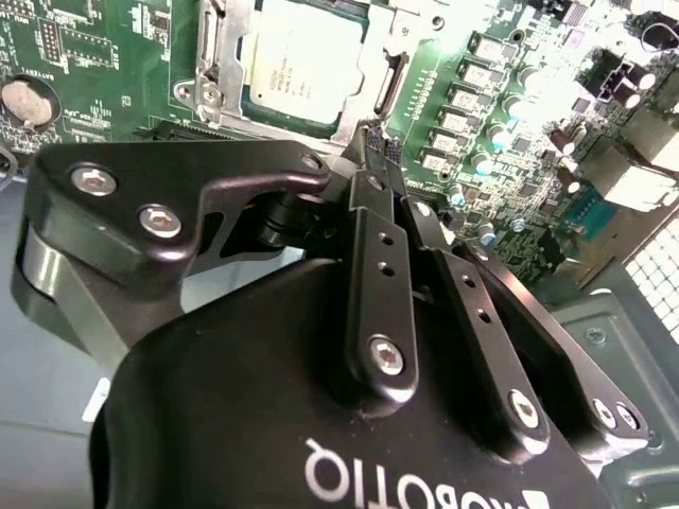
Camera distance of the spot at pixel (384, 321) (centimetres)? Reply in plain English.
In this image, the depth of the spot at pixel (384, 321) is roughly 7.7 cm.

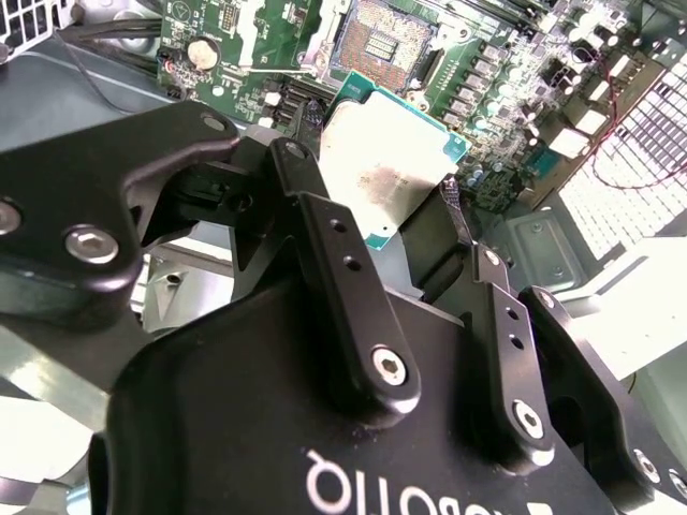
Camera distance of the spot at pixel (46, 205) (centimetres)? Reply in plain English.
In this image, the depth of the spot at pixel (46, 205) is roughly 6.5 cm.

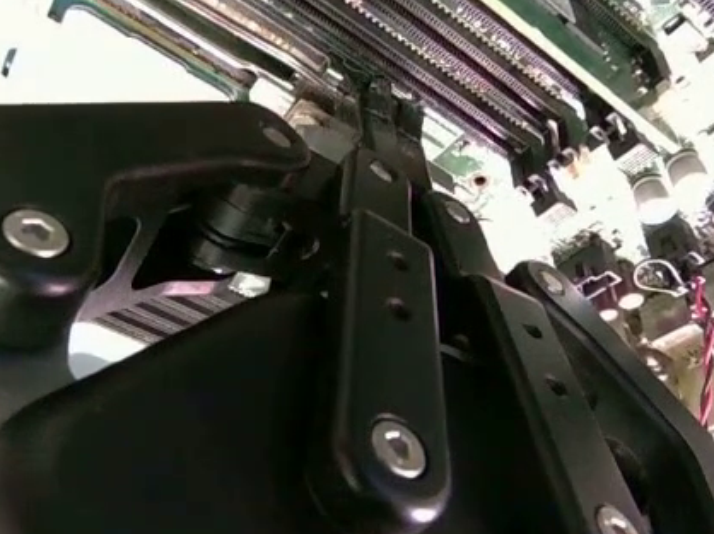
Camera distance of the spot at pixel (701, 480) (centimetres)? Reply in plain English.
In this image, the depth of the spot at pixel (701, 480) is roughly 10.1 cm.

